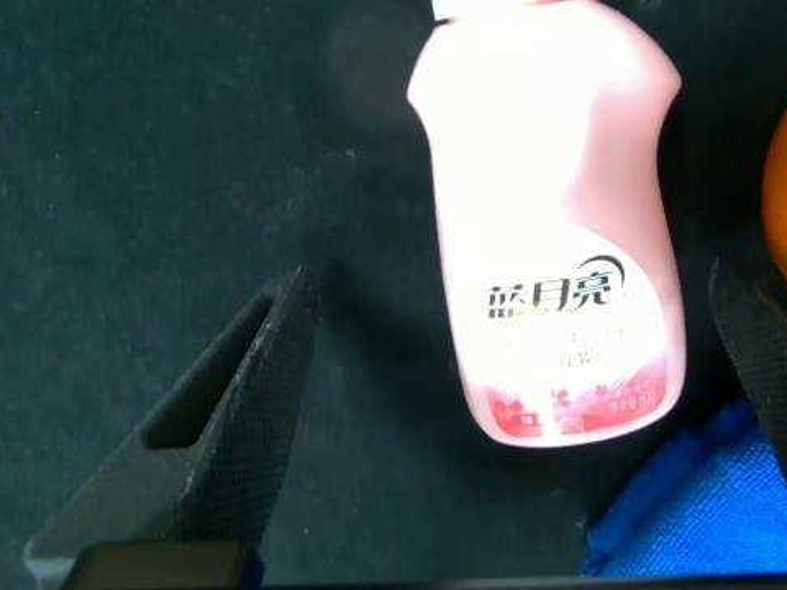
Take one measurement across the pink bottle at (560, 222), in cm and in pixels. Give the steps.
Physical span ≈ 4.5 cm
Edge pixels: (437, 225), (664, 221)
Apparent span = √((664 − 437)² + (225 − 221)²) = 227 px
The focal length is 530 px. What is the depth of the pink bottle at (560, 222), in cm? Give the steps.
Distance = focal length × physical span ÷ apparent span = 530 × 4.5 ÷ 227 = 10.5 cm
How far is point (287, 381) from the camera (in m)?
0.103
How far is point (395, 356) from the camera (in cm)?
14.6
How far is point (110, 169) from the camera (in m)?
0.122
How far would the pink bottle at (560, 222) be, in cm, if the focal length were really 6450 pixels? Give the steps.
Distance = focal length × physical span ÷ apparent span = 6450 × 4.5 ÷ 227 = 127.9 cm
